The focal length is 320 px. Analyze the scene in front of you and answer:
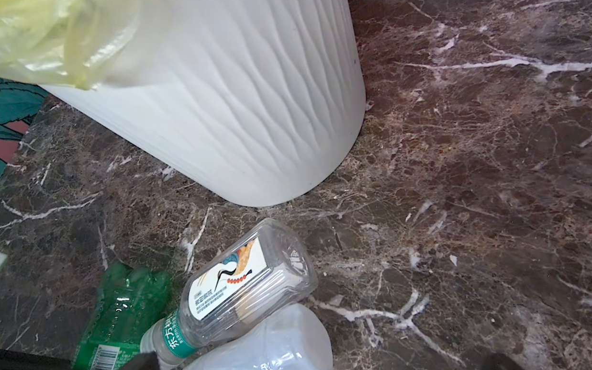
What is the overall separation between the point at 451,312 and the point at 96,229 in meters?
0.433

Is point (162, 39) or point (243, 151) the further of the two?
point (243, 151)

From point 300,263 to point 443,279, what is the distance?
11.5 cm

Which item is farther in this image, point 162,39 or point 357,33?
point 357,33

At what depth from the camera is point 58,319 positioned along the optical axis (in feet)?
1.312

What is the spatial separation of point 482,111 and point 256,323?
0.882ft

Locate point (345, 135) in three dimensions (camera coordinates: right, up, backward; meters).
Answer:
(0.050, 0.045, -0.312)

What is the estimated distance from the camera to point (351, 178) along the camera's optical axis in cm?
32.1

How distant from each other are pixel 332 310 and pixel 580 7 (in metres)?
0.361

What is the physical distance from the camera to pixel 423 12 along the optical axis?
0.374m

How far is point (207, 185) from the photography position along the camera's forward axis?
316 mm

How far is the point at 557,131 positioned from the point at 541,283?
12.4 cm

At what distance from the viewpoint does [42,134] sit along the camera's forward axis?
613 mm

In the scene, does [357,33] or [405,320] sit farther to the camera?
[357,33]

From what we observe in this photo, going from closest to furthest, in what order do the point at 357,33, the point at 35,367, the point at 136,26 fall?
the point at 136,26 → the point at 35,367 → the point at 357,33

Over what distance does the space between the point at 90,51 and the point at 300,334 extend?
0.621ft

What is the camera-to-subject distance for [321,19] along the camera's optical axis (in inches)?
8.67

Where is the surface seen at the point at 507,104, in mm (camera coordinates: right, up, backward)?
(198, 70, -287)

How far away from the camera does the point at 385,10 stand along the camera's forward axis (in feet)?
1.313

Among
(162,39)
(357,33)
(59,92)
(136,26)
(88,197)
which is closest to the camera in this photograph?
(136,26)

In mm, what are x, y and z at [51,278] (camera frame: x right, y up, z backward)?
(-314, -113, -437)

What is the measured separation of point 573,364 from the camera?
196 mm

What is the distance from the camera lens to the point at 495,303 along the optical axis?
22.8 cm
